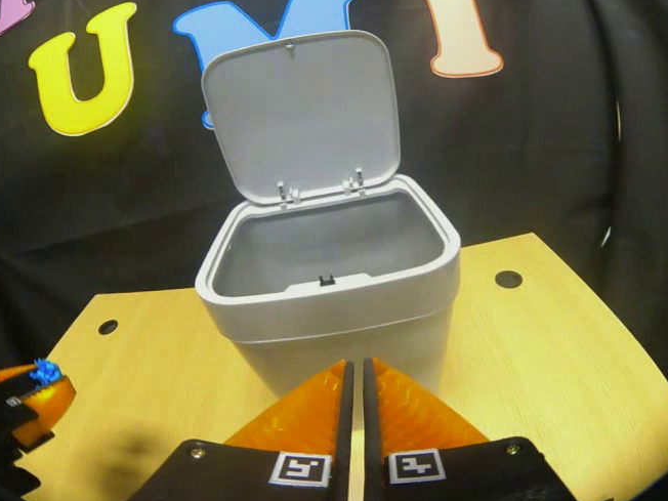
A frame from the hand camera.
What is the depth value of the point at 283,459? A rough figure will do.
0.07 m.
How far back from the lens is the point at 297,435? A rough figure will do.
0.09 m.
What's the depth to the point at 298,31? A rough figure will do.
0.48 m.
